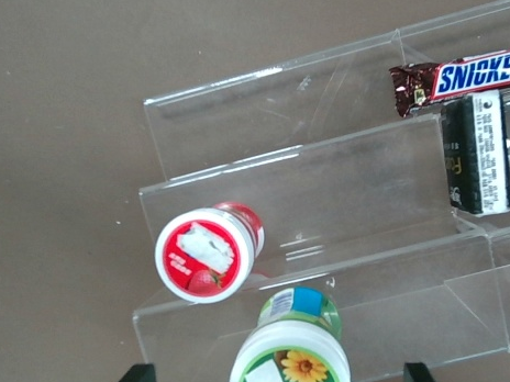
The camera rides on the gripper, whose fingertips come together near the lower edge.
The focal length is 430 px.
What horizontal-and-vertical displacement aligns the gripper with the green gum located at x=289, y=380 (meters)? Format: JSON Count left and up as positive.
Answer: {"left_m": -0.001, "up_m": -0.019}
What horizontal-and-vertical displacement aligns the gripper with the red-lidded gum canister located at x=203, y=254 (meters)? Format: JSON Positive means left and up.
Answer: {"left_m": 0.051, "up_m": 0.024}
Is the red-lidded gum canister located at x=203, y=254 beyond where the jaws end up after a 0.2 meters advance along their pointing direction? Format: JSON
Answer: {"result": false}
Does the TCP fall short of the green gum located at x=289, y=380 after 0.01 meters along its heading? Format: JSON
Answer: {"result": true}
